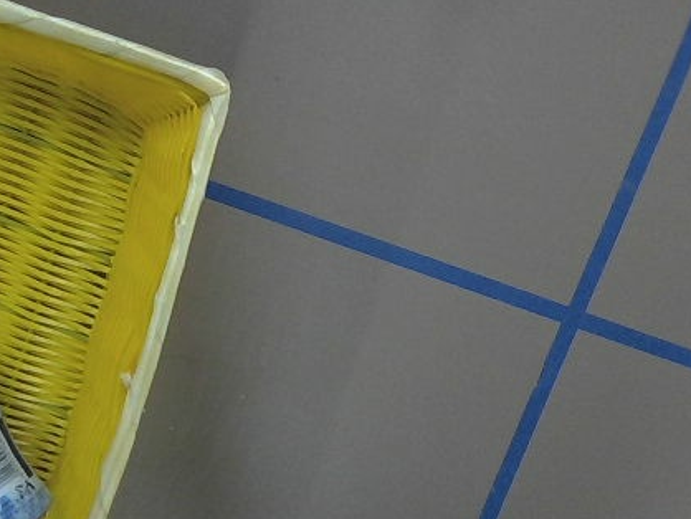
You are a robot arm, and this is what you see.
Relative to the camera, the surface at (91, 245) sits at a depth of 15.5 in.
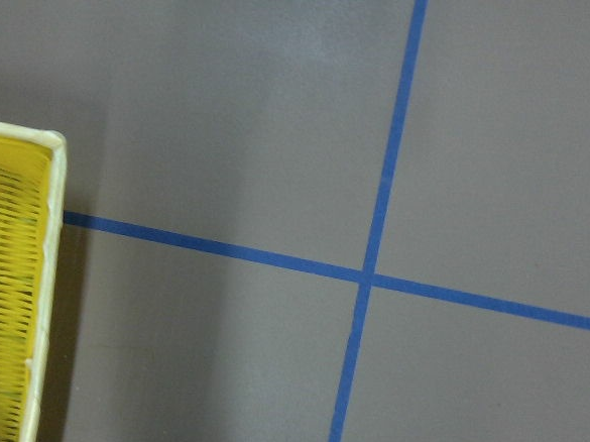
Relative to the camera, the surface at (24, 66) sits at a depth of 14.2 in.
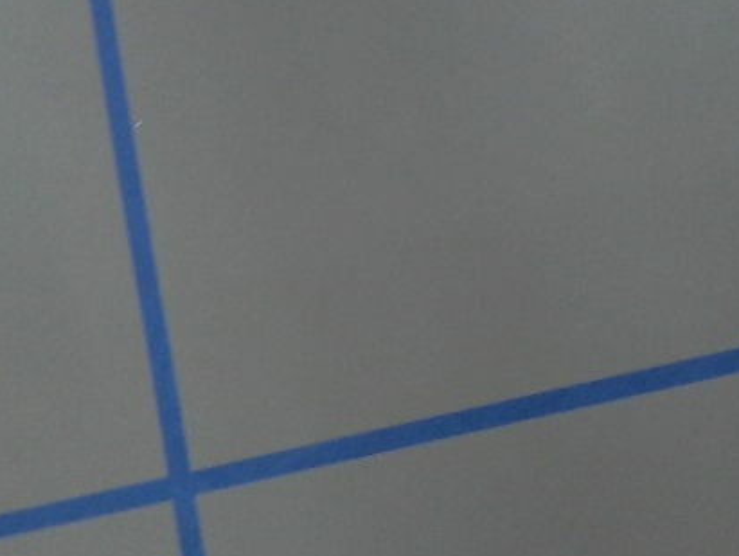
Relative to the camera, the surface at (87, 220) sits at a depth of 15.0 in.
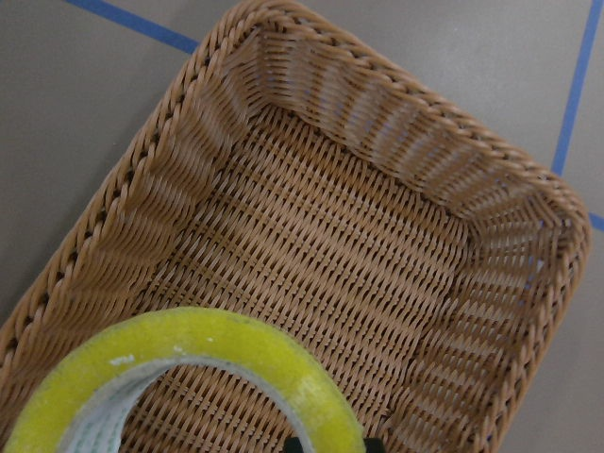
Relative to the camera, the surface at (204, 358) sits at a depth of 4.5 in.
